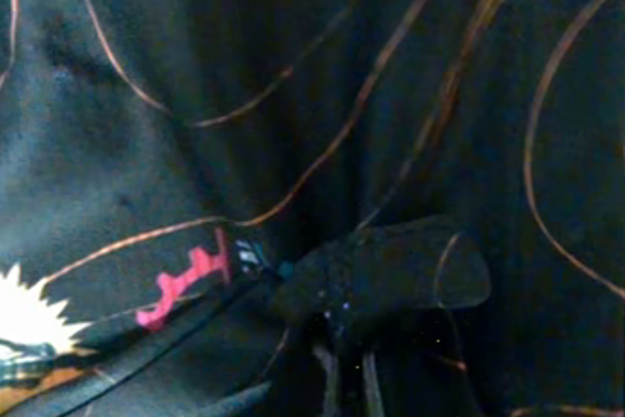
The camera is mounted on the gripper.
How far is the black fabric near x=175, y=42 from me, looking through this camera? Depth: 9.3 cm.
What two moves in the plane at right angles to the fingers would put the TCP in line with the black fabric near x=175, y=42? Go 2.6 cm left and 4.5 cm up.
